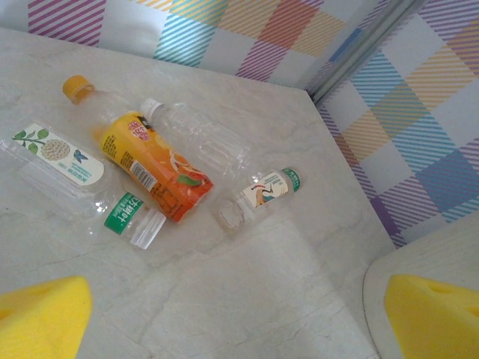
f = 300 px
Query: If this photo is mirrored horizontally, which side of the green label at (123, 213) will the small green-capped bottle at (263, 193) be on, left or right?
Result: left
Query: Suppose a half-photo thumbnail must exclude the orange-labelled bottle at (153, 168). Which half, right or left, should it show?
Result: right
Query: Someone told to hand over the right one of the orange-labelled bottle at (153, 168) and the small green-capped bottle at (263, 193), as seen in this photo, gives the orange-labelled bottle at (153, 168). Was that wrong?
Result: yes
